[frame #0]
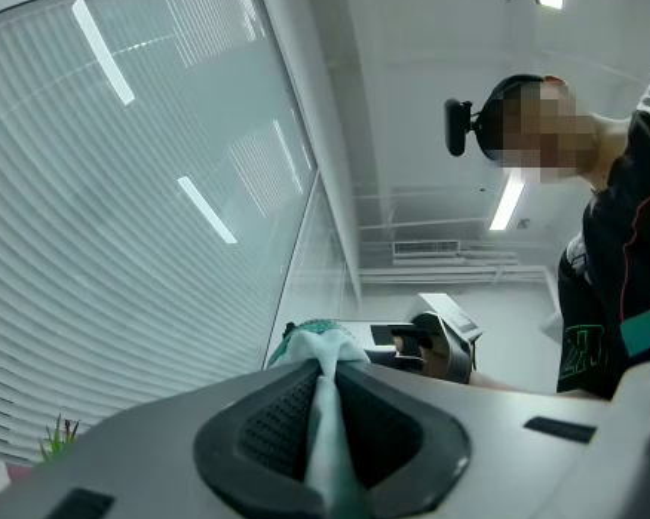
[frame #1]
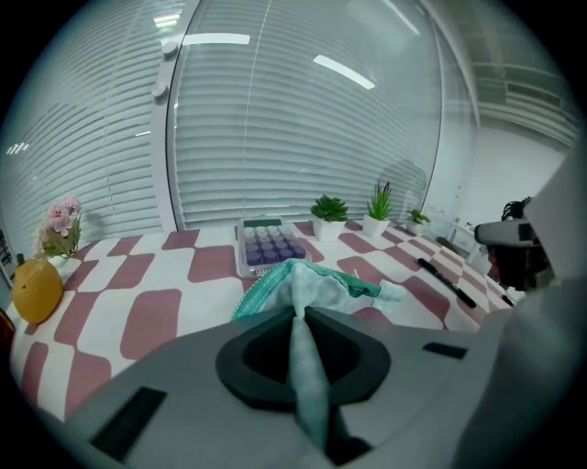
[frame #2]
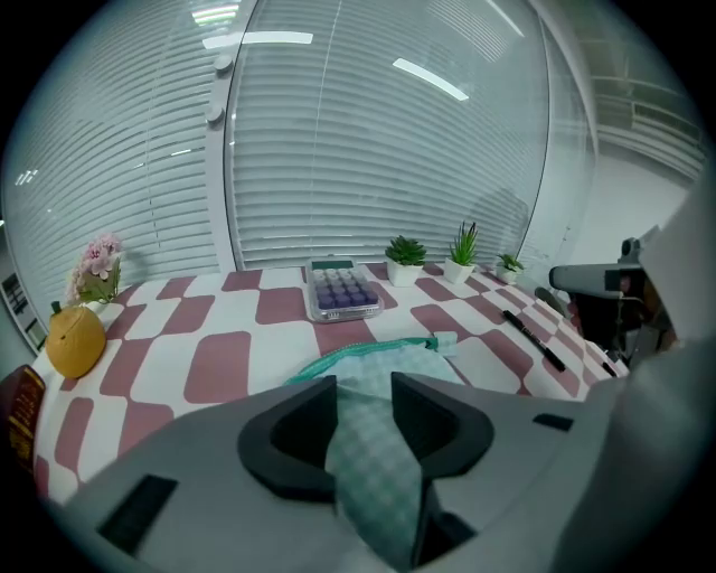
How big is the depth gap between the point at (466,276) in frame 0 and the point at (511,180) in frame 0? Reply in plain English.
The depth gap between the point at (511,180) in frame 0 and the farther point at (466,276) in frame 0 is 1.12 meters.
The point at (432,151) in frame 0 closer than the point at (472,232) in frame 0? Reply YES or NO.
YES.
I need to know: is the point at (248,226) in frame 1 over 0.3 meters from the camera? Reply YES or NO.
NO.
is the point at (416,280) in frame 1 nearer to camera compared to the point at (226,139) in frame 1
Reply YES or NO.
YES.
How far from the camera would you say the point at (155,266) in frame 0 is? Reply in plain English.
The point at (155,266) in frame 0 sits 0.40 meters from the camera.
